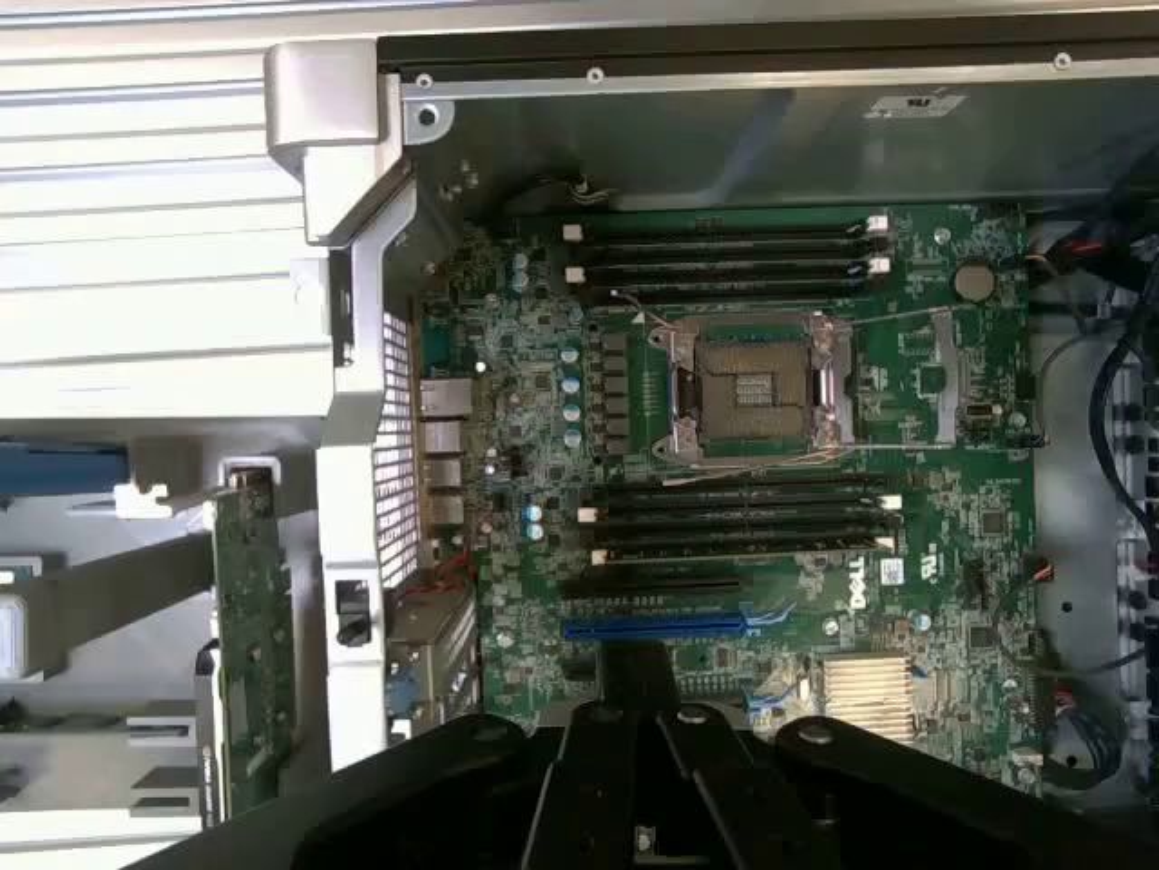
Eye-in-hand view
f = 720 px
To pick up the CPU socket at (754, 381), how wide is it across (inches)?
The CPU socket at (754, 381): about 3.3 in.

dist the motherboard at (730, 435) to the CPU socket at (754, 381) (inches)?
Looks like 1.2 in.

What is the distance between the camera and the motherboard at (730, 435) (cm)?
Close to 35.4 cm.

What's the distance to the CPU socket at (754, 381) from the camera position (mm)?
Approximately 355 mm.

